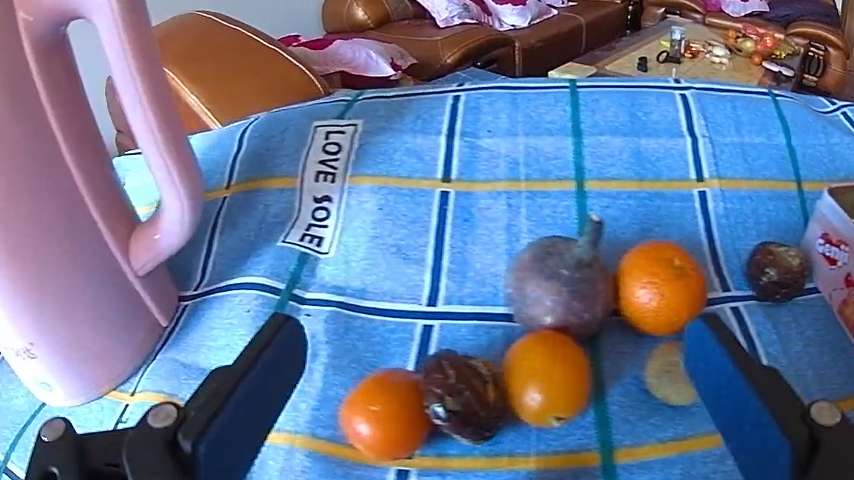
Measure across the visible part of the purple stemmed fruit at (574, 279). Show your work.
Real span ≈ 4.6 cm
Endpoints: (506, 291), (611, 274)
Span in pixels = √((611 - 506)² + (291 - 274)²) = 106 px
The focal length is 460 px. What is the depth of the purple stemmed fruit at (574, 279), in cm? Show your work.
Depth = focal length · real span / span in pixels = 460 · 4.6 / 106 = 20.0 cm
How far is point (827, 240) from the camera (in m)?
0.203
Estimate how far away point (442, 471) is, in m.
0.149
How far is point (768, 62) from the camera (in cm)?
154.9
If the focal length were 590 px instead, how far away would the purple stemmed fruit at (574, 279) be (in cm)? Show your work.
Depth = focal length · real span / span in pixels = 590 · 4.6 / 106 = 25.6 cm
